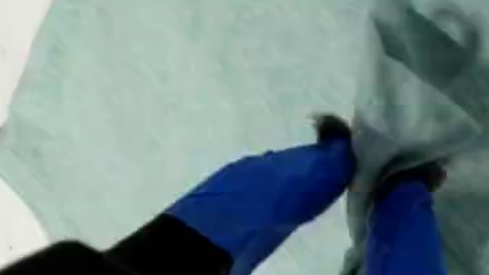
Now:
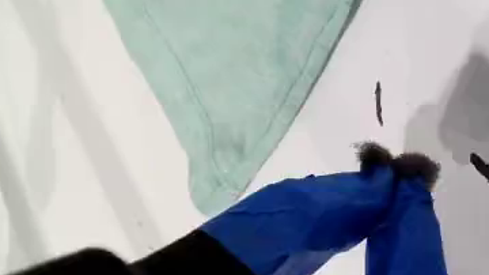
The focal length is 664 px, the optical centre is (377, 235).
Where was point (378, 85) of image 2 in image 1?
out of view
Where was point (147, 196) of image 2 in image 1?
out of view
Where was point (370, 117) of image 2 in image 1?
out of view
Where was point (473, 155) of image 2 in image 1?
out of view
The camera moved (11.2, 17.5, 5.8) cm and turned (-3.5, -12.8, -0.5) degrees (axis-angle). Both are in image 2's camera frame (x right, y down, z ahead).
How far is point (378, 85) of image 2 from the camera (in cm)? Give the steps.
In image 1: out of view, so can't triangulate
Depth by eye ≈ 19.2 cm
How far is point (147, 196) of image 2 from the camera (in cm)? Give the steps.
In image 1: out of view, so can't triangulate
Depth by eye ≈ 31.3 cm
